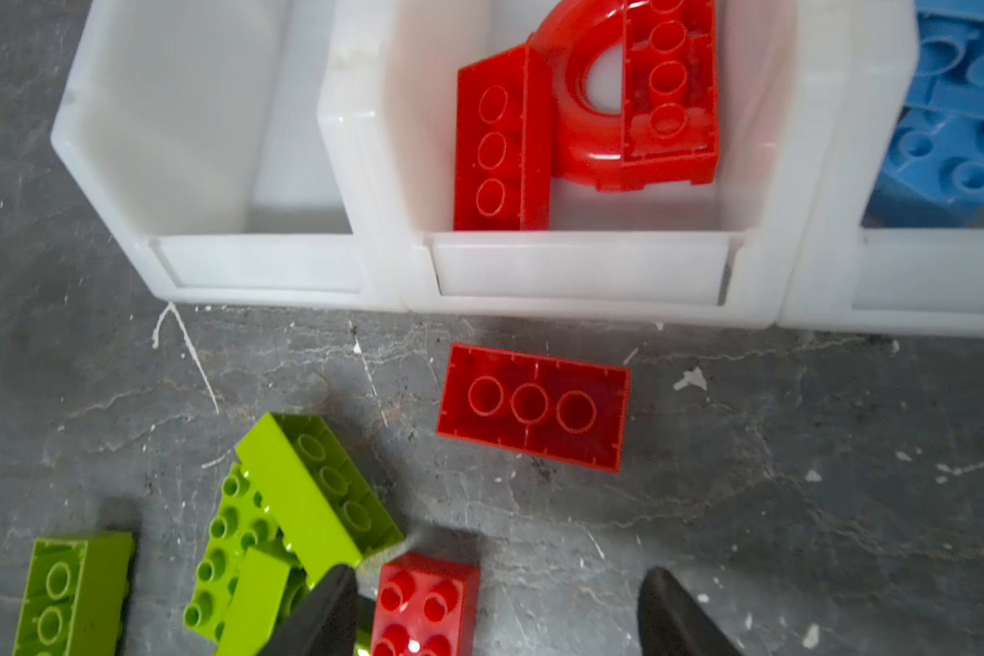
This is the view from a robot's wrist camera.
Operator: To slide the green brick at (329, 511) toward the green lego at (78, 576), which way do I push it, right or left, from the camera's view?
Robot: left
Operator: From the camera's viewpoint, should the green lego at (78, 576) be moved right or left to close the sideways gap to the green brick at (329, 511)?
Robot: right
